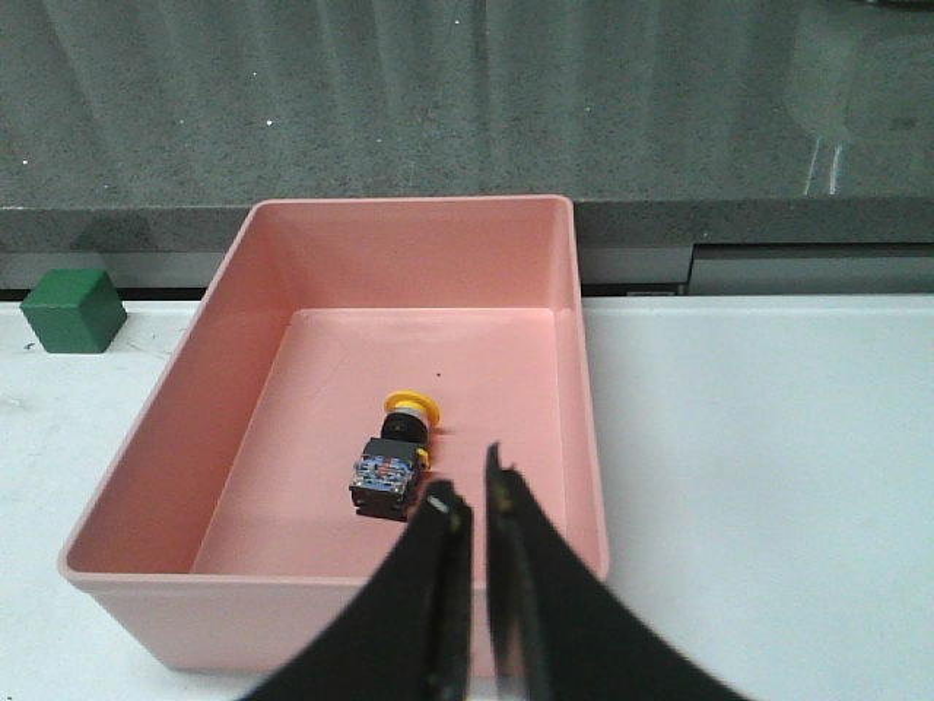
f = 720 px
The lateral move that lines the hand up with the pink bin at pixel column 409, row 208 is five centimetres to the left.
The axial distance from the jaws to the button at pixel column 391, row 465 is twenty-eight centimetres.
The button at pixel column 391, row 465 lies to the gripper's left.
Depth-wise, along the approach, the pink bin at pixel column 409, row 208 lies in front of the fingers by forty-four centimetres.
